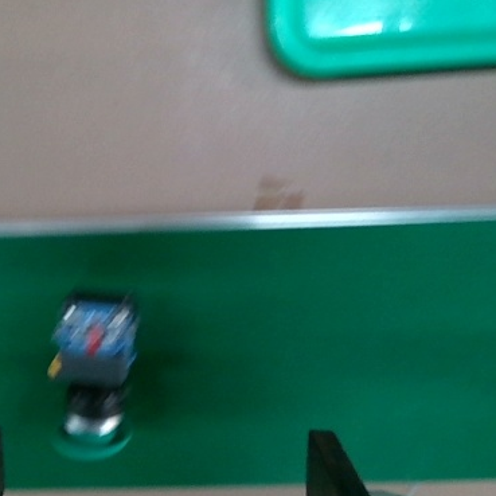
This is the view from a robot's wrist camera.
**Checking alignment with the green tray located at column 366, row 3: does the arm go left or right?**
Right

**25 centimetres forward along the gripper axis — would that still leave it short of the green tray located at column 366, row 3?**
No

